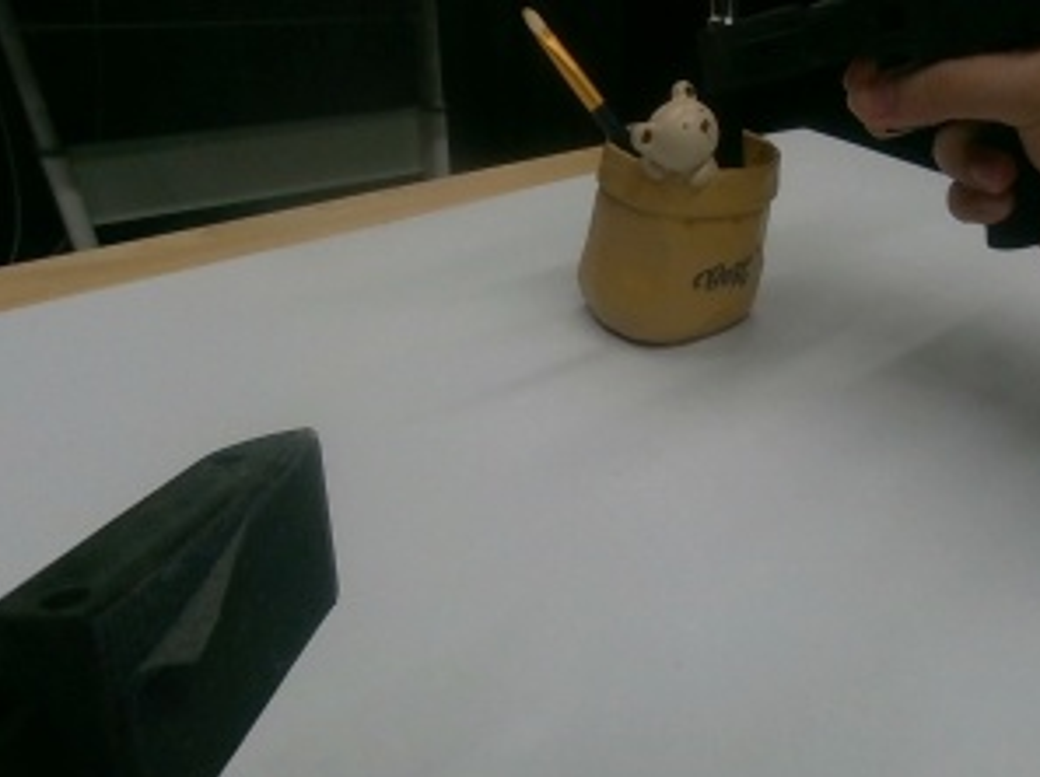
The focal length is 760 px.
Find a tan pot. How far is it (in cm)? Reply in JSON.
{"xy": [670, 253], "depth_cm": 30.9}
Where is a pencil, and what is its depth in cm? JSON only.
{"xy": [569, 68], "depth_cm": 29.5}
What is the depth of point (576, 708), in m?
0.192
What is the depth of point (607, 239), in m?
0.322
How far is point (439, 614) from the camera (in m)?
0.213
